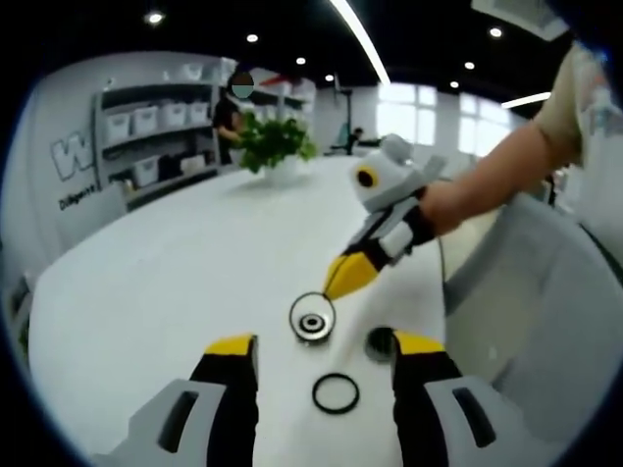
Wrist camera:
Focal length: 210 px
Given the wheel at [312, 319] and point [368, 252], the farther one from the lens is the wheel at [312, 319].
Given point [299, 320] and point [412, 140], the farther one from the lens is point [412, 140].
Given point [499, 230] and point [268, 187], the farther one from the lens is point [268, 187].
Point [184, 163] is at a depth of 196.9 cm.
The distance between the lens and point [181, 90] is 160.8 cm.
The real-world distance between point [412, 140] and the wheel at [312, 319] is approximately 492.8 cm.
